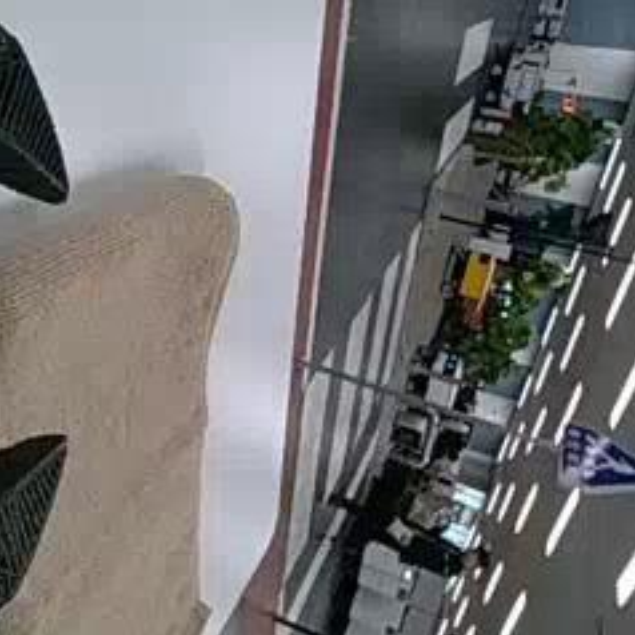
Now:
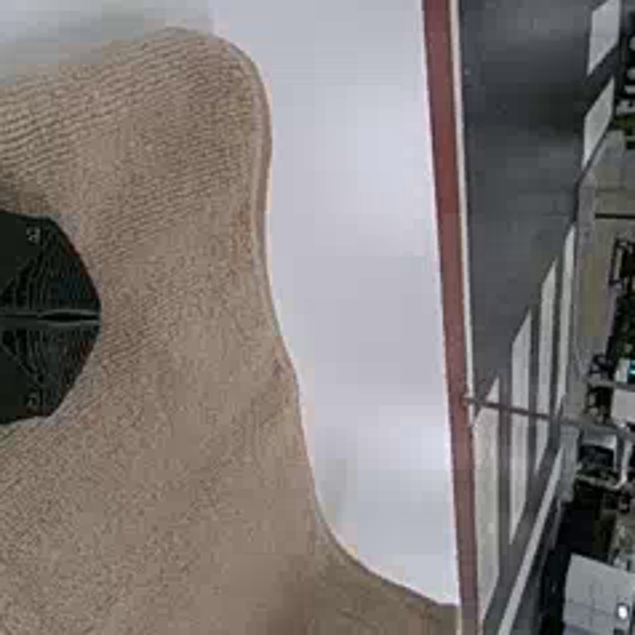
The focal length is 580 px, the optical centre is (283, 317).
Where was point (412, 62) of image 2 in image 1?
out of view
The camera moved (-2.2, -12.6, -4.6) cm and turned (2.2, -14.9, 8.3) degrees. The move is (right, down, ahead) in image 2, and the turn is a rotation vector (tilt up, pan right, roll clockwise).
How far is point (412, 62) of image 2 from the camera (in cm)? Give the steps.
Match in image 1: out of view, so can't triangulate
Estimated depth ≈ 35.8 cm
